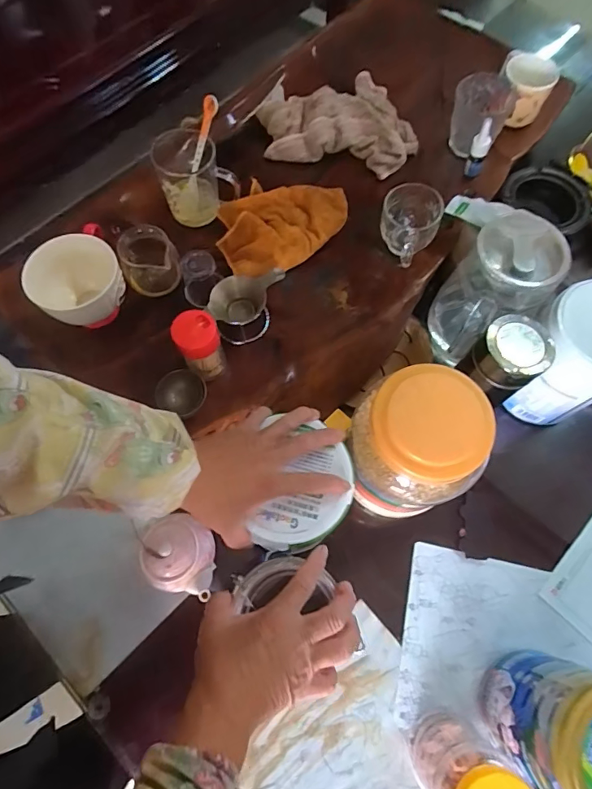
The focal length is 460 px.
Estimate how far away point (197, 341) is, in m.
0.53
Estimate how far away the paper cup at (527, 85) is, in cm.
67.7
